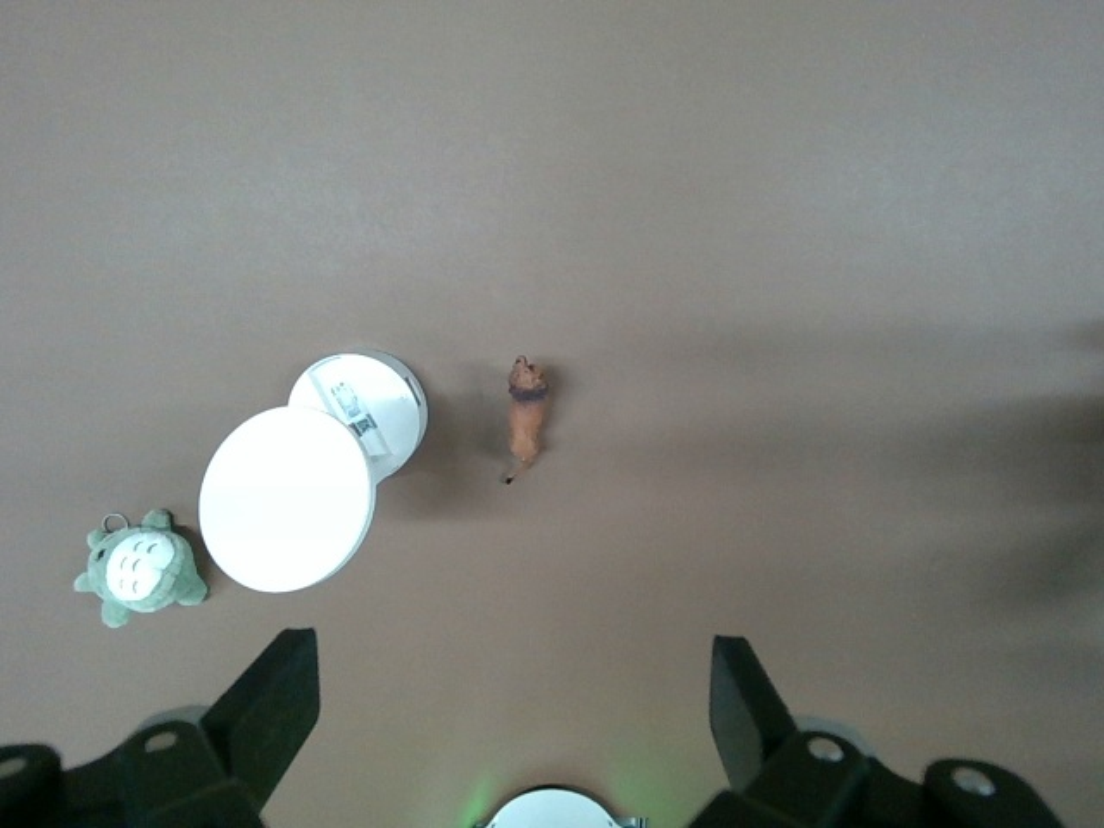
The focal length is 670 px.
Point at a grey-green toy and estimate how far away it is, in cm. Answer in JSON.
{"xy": [140, 564], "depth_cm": 59.3}
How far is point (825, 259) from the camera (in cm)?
59.2
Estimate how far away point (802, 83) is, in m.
0.560
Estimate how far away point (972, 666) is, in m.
0.681
